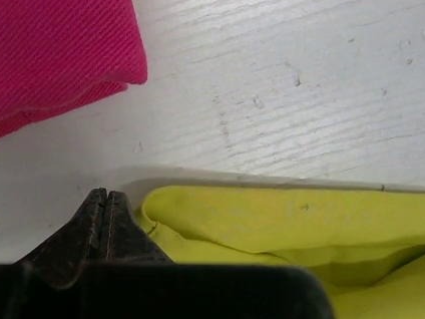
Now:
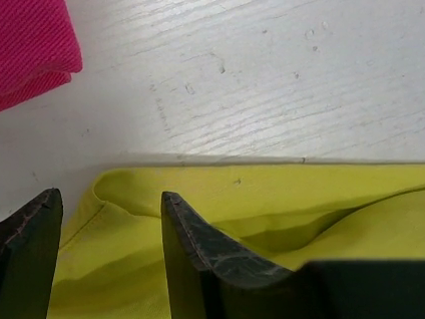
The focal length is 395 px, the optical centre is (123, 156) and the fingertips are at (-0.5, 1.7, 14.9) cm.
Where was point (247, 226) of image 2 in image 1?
[310, 256]
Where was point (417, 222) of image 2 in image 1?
out of view
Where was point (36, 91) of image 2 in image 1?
[88, 100]
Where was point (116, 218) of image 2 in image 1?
[168, 241]
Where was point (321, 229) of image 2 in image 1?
[396, 265]
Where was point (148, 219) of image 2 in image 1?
[202, 244]
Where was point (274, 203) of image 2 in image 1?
[344, 233]
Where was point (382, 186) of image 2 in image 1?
out of view
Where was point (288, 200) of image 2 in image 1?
[362, 232]
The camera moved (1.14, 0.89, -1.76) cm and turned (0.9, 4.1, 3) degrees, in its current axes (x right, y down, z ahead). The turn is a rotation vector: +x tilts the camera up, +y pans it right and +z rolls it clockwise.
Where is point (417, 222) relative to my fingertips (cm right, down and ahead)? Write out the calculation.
Match in image 1: out of view, so can't triangulate
Estimated depth ≈ 18.2 cm
Right of the camera ≈ 13.7 cm
Down from the camera ≈ 3.1 cm
From the fingertips = (right, down, depth) - fingertips = (13.7, 3.1, 18.2) - (-0.5, 1.7, 14.9) = (14.2, 1.4, 3.3) cm
Between the fingers? no
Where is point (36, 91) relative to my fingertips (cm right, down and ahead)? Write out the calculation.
Match in image 1: (88, 100)
Lens distortion: small
With the camera's turn undone = (88, 100) rotated by (-0.9, -4.1, -3) degrees = (57, 108)
Parallax in x = 57 - 36 = 21 px
Pixels from centre = 57 - 123 = -66 px
Depth = (focal length * move right - pixels from centre * move ahead) / parallax = (395 * 1.14 - (-66) * (-1.76)) / 21 = (450.3 - 116.16) / 21 = 334.14 / 21 = 15.9 cm
Right of the camera = (x - centre x) * depth / focal length = (36 - 123) * 15.9 / 395 = -3.5 cm
Down from the camera = (y - centre y) * depth / focal length = (91 - 156) * 15.9 / 395 = -2.6 cm
From the fingertips = (right, down, depth) - fingertips = (-3.5, -2.6, 15.9) - (-0.5, 1.7, 14.9) = (-3.0, -4.3, 1.0) cm
Between the fingers? no
